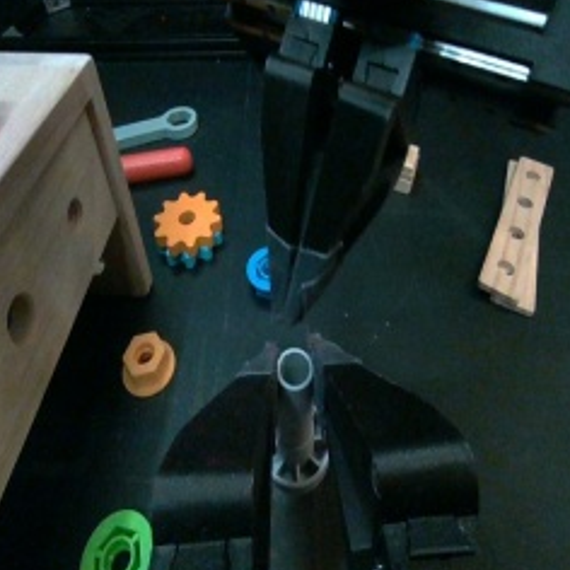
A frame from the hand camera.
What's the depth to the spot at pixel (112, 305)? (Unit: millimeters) Close to 272 mm.
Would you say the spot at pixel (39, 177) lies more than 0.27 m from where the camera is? No
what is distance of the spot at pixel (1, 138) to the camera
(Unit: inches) It's roughly 6.0 in from the lens.
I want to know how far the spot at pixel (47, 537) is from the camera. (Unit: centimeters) 18.9 cm or so.
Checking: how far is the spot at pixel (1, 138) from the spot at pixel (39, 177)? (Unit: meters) Straight line: 0.017 m.
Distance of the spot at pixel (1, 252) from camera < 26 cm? Yes
